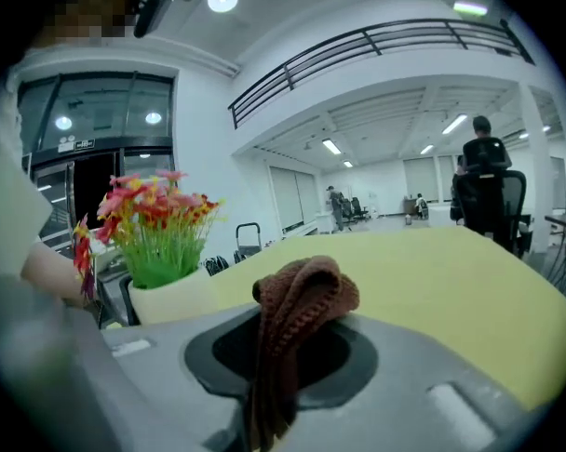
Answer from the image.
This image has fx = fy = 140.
what is distance between pixel (266, 176) and pixel (239, 143)
[a] 2.36 m [b] 1.27 m
b
Tell me how far it is between pixel (360, 116) and pixel (380, 136).
[a] 0.66 m [b] 1.46 m
b
From this vantage point, how far off is pixel (380, 136)?
[a] 3.20 m [b] 11.65 m [c] 1.68 m [d] 6.11 m
a
